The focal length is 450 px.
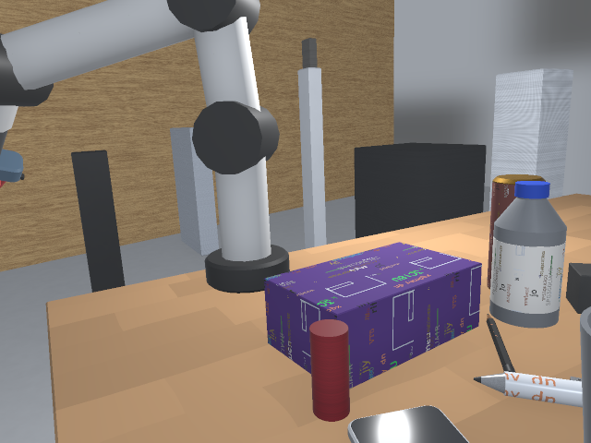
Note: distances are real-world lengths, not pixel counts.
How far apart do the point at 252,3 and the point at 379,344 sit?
1.375ft

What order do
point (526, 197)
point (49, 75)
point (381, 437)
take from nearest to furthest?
point (381, 437)
point (526, 197)
point (49, 75)

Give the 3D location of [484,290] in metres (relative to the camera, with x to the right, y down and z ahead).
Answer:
(0.223, 0.081, 0.532)

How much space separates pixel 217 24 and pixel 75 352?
369 millimetres

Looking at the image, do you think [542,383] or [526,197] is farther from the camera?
[526,197]

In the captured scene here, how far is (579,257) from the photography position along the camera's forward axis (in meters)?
0.63

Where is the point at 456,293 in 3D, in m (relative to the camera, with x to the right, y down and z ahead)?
(0.147, 0.066, 0.412)

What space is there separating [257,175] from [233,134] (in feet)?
0.20

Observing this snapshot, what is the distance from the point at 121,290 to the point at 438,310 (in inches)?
15.74

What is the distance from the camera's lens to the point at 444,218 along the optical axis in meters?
1.95

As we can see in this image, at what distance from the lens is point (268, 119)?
56.1 centimetres

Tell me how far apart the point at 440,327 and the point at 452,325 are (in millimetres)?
16

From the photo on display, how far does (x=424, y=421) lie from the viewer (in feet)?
0.98

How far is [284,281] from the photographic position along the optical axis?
401 millimetres

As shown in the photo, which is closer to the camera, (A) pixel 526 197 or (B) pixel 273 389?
(B) pixel 273 389

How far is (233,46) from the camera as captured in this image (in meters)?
0.52

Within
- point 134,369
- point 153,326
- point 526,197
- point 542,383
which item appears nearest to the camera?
point 542,383

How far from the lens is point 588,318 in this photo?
219 mm

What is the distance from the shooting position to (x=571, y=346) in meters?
0.40

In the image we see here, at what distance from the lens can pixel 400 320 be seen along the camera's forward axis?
37.2cm

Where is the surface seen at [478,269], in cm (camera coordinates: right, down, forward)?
(17.4, 4.6, 42.7)

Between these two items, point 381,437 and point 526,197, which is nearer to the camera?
point 381,437

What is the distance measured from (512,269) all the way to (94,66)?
51.6 cm
